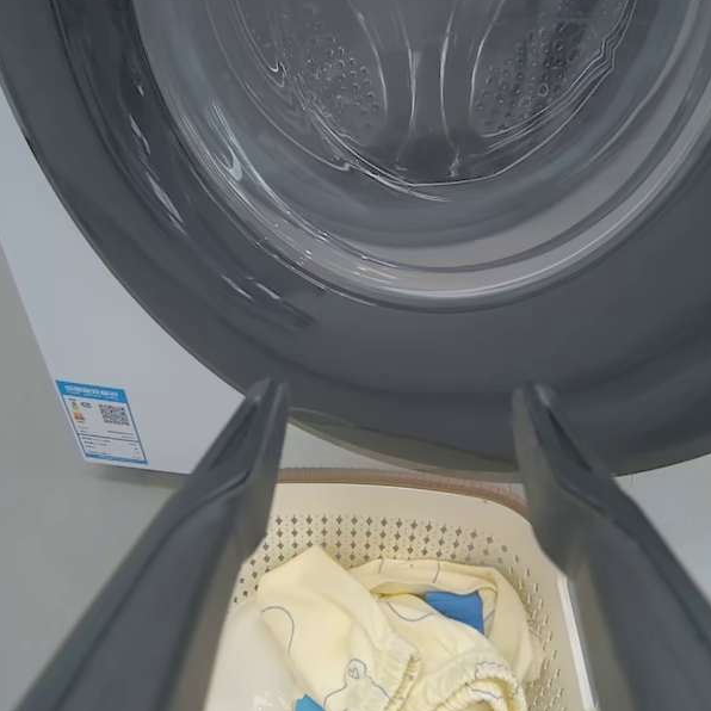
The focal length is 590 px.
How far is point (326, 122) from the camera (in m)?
0.395
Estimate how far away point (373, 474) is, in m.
0.455
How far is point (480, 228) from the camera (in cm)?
39.7
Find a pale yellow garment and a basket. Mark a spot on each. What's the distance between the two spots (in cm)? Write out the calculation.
Pale yellow garment: pixel (412, 679), depth ≈ 36.3 cm
Basket: pixel (375, 514), depth ≈ 47.1 cm
Gap in the image plane ≈ 7.1 cm
Depth gap = 47.1 - 36.3 = 10.8 cm
Total distance = √(gap in the image plane² + depth gap²) = √(7.1² + 10.8²) = 12.9 cm
